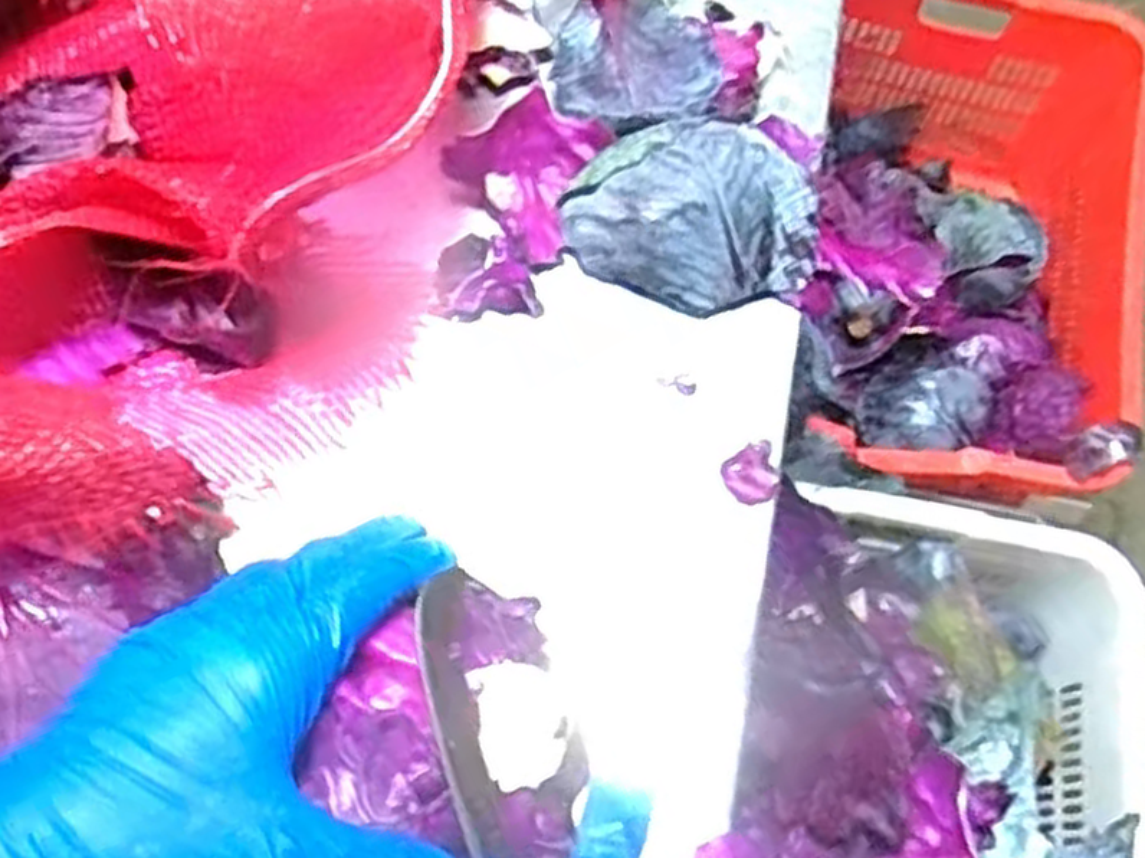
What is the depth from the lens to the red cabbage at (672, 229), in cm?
51.8
